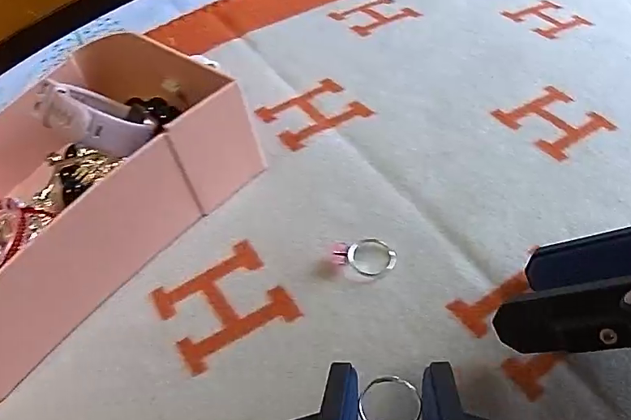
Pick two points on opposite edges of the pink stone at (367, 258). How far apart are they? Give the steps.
True size ≈ 2.2 cm
Opposite edges: (338, 265), (395, 252)
Size in the image = √((395 − 338)² + (265 − 252)²) = 58 px
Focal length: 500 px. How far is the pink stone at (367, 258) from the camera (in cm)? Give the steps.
Distance from the camera = focal length × true size ÷ size in the image = 500 × 2.2 ÷ 58 = 19.0 cm
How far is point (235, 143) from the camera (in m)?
0.20
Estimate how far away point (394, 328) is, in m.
0.17
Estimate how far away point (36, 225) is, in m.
0.20
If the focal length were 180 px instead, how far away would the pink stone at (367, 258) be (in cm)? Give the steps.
Distance from the camera = focal length × true size ÷ size in the image = 180 × 2.2 ÷ 58 = 6.8 cm
